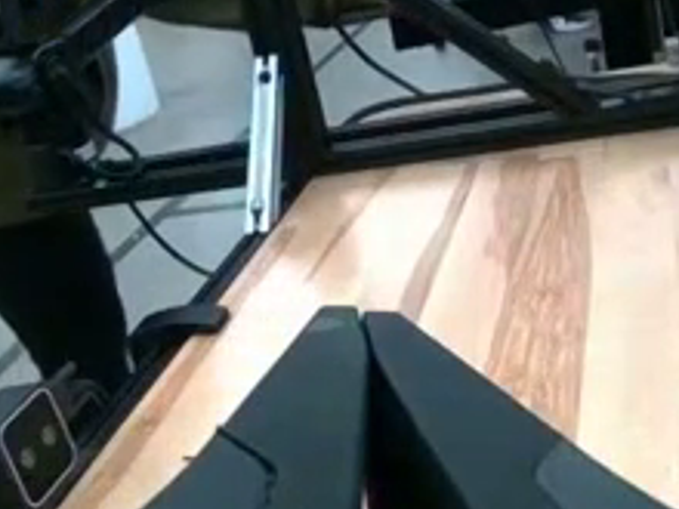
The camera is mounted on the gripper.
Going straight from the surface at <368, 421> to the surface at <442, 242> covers 56.8 cm.
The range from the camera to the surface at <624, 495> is 6.9 cm.
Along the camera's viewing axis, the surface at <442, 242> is 65.0 cm out.
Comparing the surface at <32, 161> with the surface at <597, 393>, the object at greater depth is the surface at <32, 161>.
